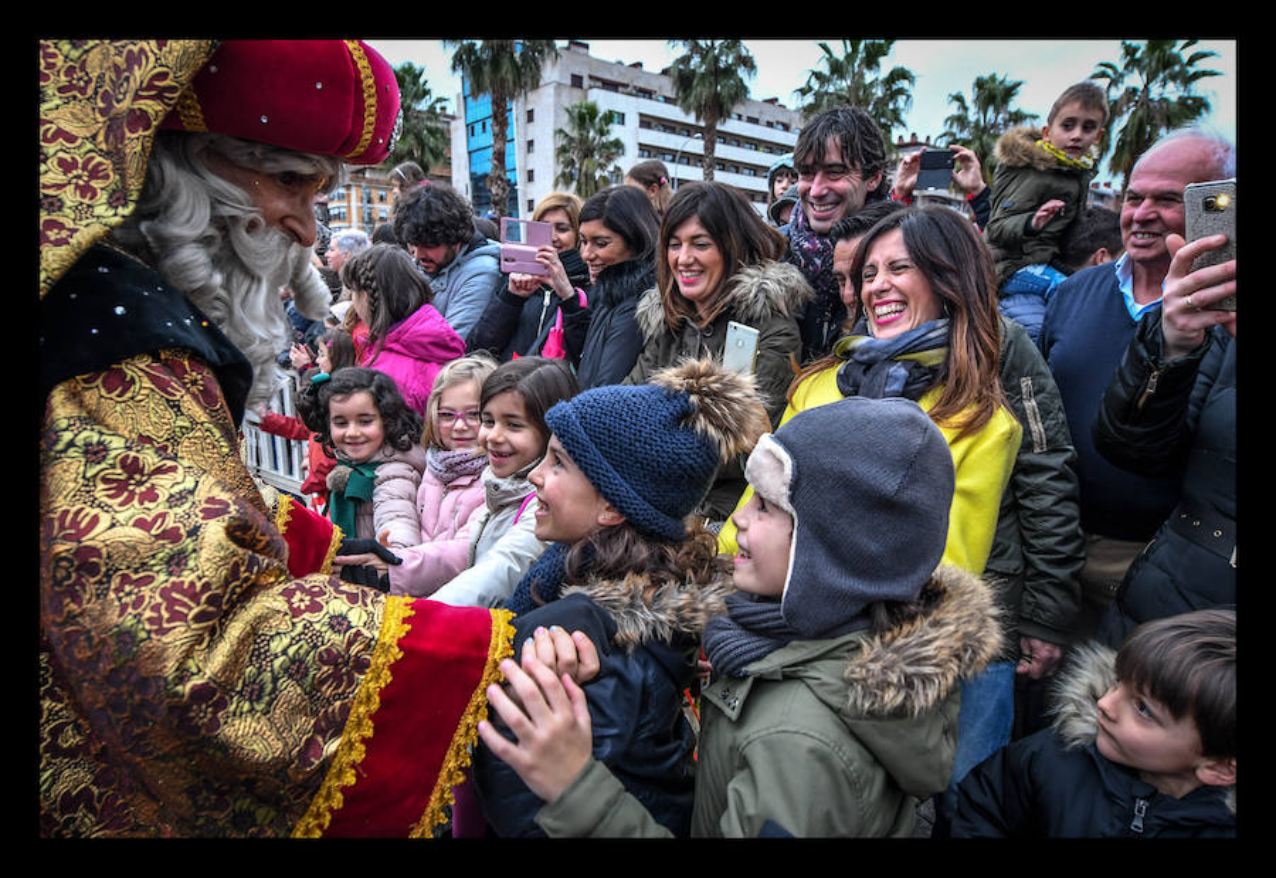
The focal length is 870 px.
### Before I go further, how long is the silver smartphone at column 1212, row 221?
13.8 centimeters

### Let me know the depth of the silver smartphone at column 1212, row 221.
94.0 centimeters

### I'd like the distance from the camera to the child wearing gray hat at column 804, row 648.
86.7 centimeters

